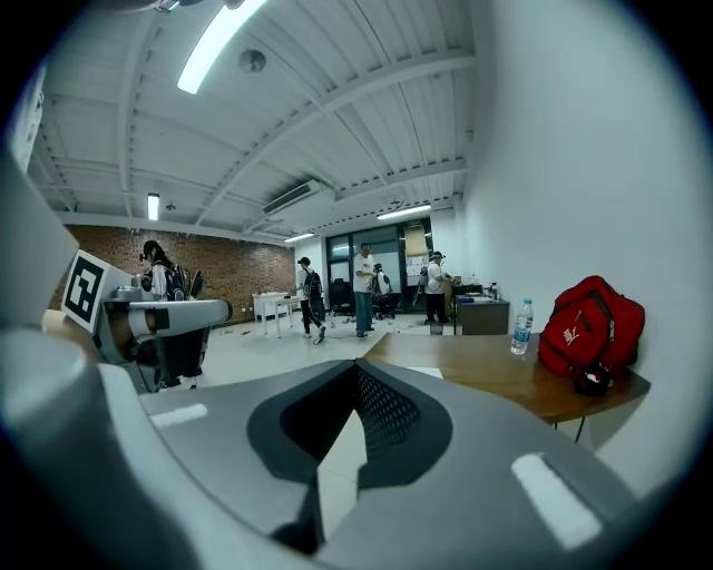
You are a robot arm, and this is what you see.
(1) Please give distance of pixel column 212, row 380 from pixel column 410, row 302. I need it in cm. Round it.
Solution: Approximately 428 cm.
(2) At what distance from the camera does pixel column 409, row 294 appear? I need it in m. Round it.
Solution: Approximately 4.33 m.
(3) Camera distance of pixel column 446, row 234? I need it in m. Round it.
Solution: Approximately 3.65 m.
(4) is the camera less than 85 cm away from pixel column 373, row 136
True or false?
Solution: False.
